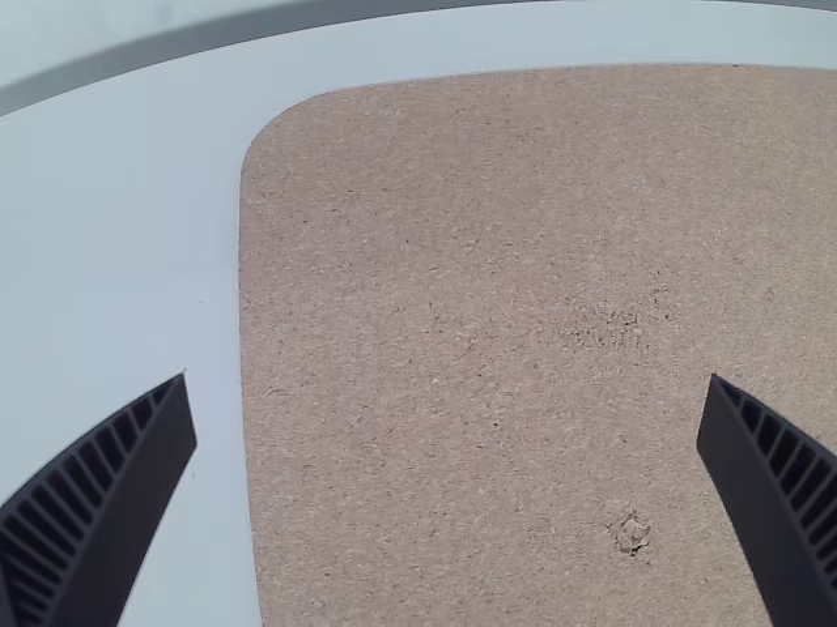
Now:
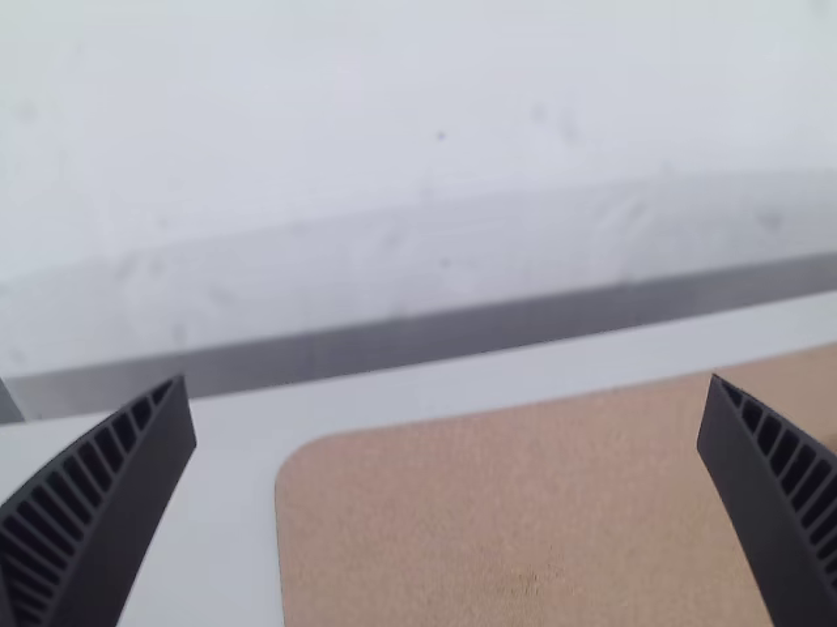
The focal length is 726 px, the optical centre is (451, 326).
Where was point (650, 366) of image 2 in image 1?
[772, 58]
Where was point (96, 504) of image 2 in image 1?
on the gripper
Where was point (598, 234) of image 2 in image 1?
out of view
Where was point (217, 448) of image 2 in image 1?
[168, 140]
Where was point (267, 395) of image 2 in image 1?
[243, 61]
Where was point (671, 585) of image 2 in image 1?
[812, 375]
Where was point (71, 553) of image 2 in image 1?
on the gripper
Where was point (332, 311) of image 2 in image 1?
out of view
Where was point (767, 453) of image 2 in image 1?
on the gripper
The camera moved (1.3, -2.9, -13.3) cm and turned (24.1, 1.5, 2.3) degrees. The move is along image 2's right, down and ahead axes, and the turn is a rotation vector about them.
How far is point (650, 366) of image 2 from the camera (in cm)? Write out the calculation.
Same point in image 1: (772, 58)
Lens distortion: too large to triangulate
Depth ≈ 45.4 cm
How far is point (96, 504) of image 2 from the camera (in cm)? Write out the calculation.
Same point in image 1: it moves with the camera, so can't triangulate
Depth ≈ 9.2 cm
